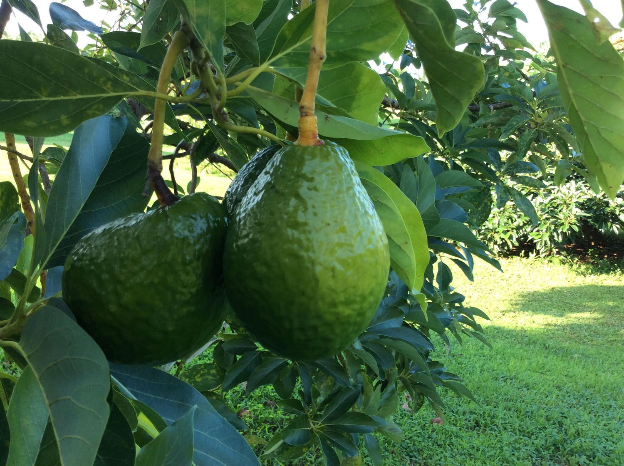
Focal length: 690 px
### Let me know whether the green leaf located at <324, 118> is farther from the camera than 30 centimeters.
Yep

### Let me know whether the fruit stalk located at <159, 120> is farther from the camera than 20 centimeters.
Yep

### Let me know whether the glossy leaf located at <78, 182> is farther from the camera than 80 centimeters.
Nope

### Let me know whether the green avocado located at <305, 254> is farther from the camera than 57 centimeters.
Nope

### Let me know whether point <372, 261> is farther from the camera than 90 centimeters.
Nope

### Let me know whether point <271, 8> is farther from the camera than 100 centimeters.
Nope

